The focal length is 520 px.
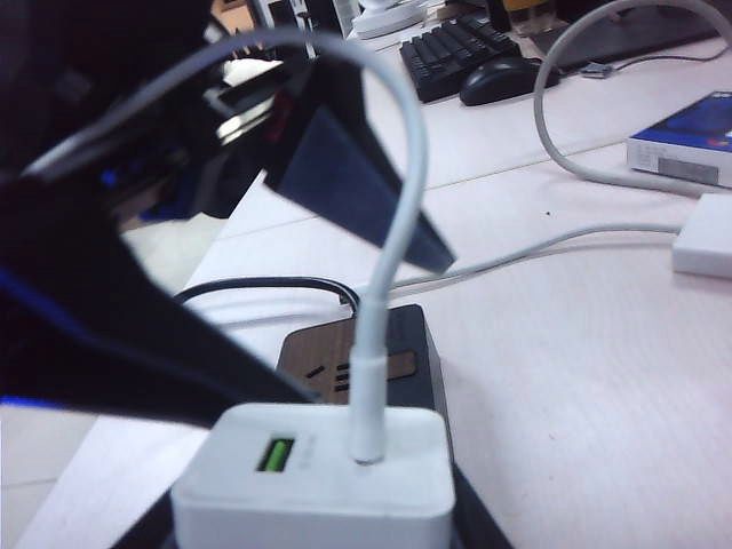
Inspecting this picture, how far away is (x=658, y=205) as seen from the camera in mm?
321

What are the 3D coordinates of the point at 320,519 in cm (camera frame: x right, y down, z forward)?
(-0.8, 3.7, 7.7)

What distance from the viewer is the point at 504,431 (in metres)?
0.213

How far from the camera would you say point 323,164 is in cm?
18.1

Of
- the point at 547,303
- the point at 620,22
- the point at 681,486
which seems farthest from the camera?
the point at 620,22

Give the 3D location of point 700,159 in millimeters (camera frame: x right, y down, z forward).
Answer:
(200, -69, 319)

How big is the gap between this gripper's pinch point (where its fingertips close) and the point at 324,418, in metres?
0.010

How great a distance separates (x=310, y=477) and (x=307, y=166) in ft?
0.409

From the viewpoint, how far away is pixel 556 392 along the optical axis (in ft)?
0.728

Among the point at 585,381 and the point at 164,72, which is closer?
the point at 164,72

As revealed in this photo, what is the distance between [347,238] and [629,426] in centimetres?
25.3

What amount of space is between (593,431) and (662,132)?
24.2 cm

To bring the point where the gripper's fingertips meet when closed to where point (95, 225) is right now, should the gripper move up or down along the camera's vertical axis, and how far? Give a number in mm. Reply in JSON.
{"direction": "up", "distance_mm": 46}

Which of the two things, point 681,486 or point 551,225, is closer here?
point 681,486

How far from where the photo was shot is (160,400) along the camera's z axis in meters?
0.123

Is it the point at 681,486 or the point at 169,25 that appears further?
the point at 681,486

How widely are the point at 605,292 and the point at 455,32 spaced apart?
683 millimetres

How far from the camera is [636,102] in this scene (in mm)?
471

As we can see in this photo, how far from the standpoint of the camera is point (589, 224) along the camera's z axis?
0.326 m

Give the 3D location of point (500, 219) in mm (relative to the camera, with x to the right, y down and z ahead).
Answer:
(89, -37, 363)

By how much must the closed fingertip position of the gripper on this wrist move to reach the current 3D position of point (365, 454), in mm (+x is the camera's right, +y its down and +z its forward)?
(8, -7, -9)

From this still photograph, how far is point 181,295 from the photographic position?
0.377 metres

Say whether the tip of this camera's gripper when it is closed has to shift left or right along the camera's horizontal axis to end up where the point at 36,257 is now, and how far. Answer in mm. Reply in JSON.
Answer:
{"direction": "left", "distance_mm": 51}

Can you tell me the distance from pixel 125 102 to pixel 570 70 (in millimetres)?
588

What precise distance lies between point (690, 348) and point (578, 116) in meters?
0.323

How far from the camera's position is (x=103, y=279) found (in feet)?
0.335

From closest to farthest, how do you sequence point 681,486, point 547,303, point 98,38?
1. point 98,38
2. point 681,486
3. point 547,303
